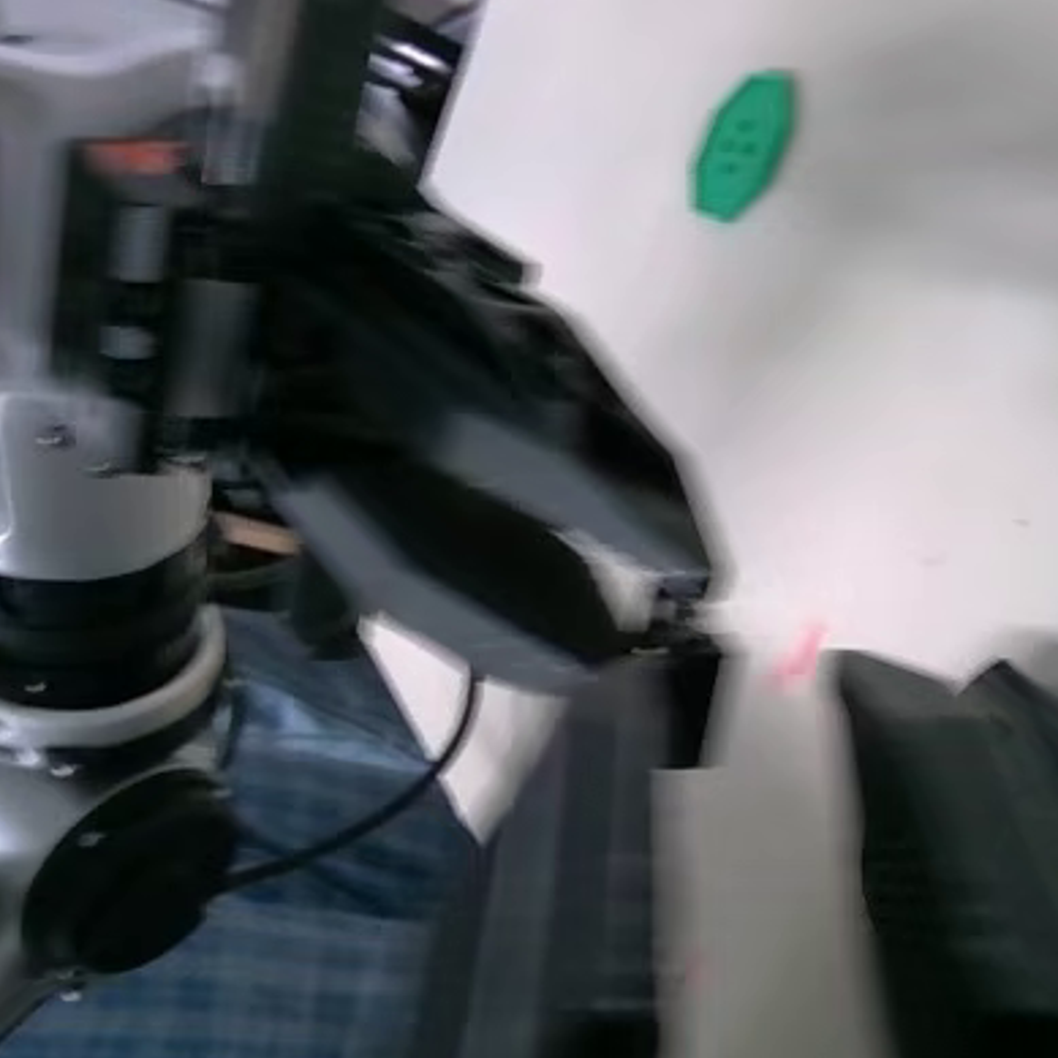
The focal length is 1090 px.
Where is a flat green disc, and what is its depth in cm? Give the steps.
Position in the image: (743, 142)
Edge pixels: (710, 216), (778, 71)
Size in the image = √((778 - 710)² + (216 - 71)²) = 160 px
True size ≈ 4.7 cm
Depth = focal length × true size / size in the image = 1090 × 4.7 / 160 = 32.0 cm
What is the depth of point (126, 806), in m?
0.283
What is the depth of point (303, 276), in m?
0.143
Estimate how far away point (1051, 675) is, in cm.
21.0
